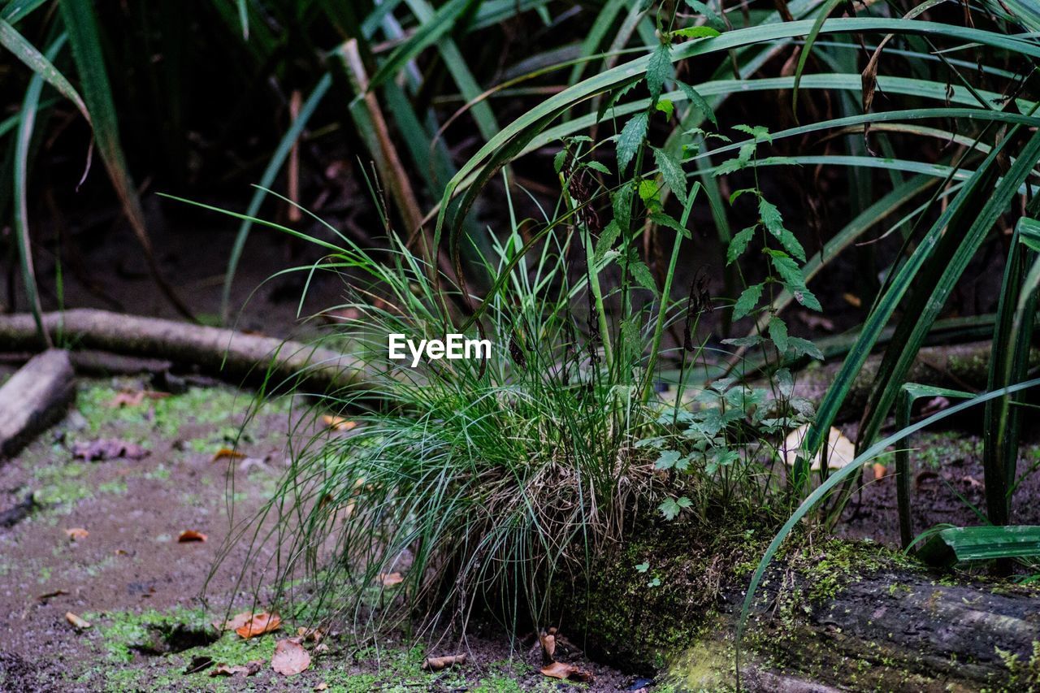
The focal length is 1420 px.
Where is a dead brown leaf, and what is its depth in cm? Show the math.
Location: (107, 449)
Endpoints: (71, 449), (147, 451)
Apparent size = √((147 − 71)² + (451 − 449)²) = 76 px
Actual size ≈ 9.2 cm
Distance = focal length × actual size ÷ apparent size = 1420 × 9.2 ÷ 76 = 171.9 cm
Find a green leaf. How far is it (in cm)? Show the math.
Location: (268, 184)
Endpoints: (221, 318), (327, 73)
Apparent size = √((327 − 221)² + (318 − 73)²) = 267 px
Actual size ≈ 35.3 cm
Distance = focal length × actual size ÷ apparent size = 1420 × 35.3 ÷ 267 = 187.7 cm
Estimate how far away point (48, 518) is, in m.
1.575
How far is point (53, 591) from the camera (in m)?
1.413
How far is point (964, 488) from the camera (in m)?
1.411
